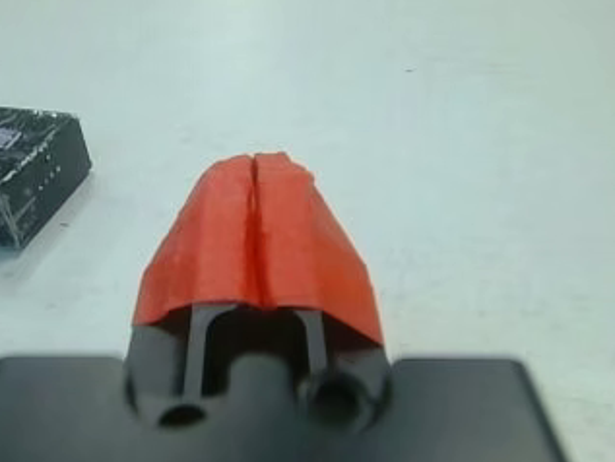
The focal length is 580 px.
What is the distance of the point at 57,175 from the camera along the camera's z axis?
217 mm

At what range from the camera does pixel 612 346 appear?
17.1 cm

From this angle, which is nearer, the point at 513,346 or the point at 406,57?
the point at 513,346

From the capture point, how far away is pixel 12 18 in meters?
0.390

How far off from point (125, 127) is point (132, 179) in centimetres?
4.7

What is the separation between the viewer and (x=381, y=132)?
26.5 cm

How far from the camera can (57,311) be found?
176 mm

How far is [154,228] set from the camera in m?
0.209

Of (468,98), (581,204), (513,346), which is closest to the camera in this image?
(513,346)

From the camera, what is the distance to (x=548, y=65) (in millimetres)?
320

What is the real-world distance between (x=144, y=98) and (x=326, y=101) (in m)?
0.094

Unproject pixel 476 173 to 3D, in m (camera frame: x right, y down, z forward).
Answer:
(0.067, -0.023, 0.238)

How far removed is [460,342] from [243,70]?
8.10 inches

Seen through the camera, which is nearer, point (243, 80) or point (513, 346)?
point (513, 346)

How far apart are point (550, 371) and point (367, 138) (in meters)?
0.130

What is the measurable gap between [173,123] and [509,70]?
17.7 centimetres

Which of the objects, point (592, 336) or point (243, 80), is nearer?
point (592, 336)

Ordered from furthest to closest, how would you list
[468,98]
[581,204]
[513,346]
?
[468,98], [581,204], [513,346]

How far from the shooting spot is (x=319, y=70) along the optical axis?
0.316m

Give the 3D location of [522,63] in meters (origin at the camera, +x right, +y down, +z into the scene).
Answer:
(0.114, -0.090, 0.321)

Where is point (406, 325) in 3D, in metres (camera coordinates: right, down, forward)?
(0.029, 0.028, 0.175)

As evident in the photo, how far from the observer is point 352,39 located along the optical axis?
1.147ft

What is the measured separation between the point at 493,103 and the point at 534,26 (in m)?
0.111
